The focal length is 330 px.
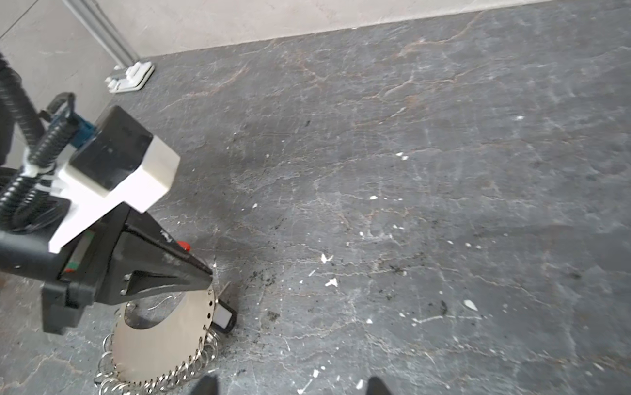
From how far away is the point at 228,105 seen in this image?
504 mm

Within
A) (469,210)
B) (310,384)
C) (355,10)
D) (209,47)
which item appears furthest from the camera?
(209,47)

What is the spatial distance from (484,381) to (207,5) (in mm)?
638

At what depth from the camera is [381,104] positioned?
1.290 feet

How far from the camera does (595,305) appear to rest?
23.4 centimetres

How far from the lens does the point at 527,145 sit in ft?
1.01

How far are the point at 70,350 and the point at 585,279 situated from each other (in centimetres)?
50.9

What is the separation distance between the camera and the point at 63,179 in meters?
0.16

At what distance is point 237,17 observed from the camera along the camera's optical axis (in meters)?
0.57

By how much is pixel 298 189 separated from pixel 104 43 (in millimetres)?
653

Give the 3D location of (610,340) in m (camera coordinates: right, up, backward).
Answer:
(0.187, -0.086, -0.223)

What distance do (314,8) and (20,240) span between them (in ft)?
1.56

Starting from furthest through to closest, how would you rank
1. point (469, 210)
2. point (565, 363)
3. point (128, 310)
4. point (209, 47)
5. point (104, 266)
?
point (209, 47) → point (128, 310) → point (469, 210) → point (565, 363) → point (104, 266)

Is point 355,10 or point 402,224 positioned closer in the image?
point 402,224

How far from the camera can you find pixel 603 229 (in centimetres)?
25.6

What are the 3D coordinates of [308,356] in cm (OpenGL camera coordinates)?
(-0.7, -12.7, -27.4)

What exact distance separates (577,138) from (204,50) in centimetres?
59.1

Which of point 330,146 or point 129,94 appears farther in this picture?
point 129,94

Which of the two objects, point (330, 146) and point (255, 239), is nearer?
point (255, 239)

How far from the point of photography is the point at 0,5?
0.56 m

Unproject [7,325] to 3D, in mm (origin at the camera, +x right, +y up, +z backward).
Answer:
(-434, -169, -423)

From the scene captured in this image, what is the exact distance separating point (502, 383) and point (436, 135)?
212 mm

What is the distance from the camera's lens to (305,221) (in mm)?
345
